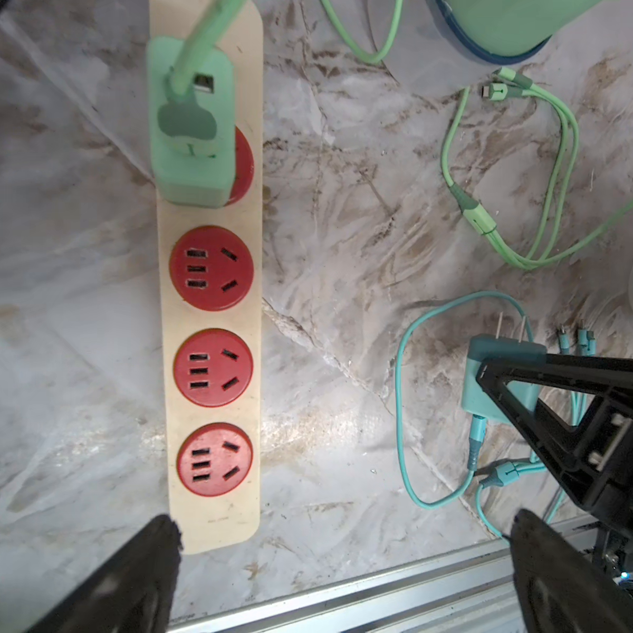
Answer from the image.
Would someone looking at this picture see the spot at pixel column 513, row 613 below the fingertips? yes
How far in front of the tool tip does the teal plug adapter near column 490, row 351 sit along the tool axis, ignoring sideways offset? ~11.9 centimetres
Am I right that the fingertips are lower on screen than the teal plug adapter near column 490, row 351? yes
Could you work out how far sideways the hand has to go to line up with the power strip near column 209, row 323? left by 6.4 centimetres
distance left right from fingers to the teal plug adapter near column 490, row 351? right by 8.7 centimetres
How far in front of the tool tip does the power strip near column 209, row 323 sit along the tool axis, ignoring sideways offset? ~8.9 centimetres
